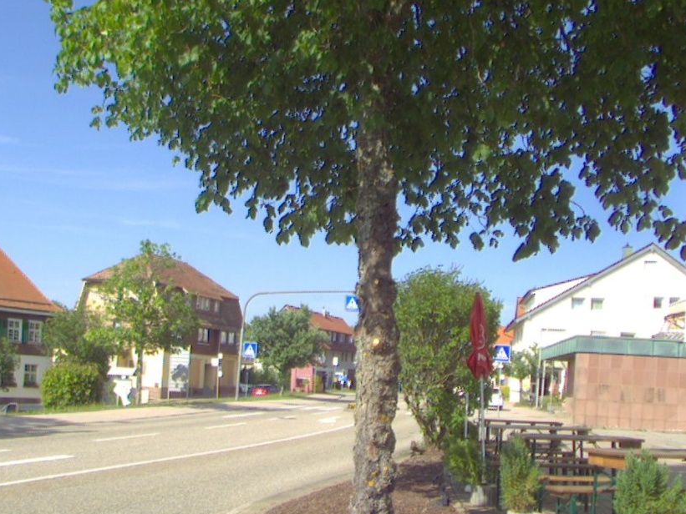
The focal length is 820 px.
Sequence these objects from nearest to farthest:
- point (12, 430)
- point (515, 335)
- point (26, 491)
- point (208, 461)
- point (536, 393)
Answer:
point (26, 491)
point (208, 461)
point (12, 430)
point (536, 393)
point (515, 335)

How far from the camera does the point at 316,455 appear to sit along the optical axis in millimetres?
16786

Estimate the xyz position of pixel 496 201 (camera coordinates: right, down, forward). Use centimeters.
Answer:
(139, -47, 786)

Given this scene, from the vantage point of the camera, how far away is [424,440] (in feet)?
54.3

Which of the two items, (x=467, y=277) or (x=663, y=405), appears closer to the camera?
(x=467, y=277)

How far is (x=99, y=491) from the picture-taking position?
10395 millimetres

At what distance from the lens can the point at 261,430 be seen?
23540mm

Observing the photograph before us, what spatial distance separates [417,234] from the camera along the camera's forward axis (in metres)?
8.49

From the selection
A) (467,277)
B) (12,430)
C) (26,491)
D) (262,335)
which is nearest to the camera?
(26,491)

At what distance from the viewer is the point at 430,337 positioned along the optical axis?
17.4 m

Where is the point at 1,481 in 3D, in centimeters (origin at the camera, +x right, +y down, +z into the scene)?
(-473, 297, 1066)

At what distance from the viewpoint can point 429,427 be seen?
54.1 ft

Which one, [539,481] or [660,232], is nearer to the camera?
[539,481]

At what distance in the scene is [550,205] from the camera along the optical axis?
718 centimetres

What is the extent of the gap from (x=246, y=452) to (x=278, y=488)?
5339 millimetres

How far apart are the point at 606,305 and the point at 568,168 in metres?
63.1

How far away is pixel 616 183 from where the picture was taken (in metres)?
8.23

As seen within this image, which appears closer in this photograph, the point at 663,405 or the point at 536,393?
the point at 663,405

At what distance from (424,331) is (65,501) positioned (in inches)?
343

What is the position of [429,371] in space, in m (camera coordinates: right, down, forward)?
(1.69, 2.19, 16.34)

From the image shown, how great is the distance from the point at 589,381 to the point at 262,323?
26046 mm

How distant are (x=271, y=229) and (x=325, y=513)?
10.2ft

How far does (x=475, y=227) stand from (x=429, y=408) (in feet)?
27.5
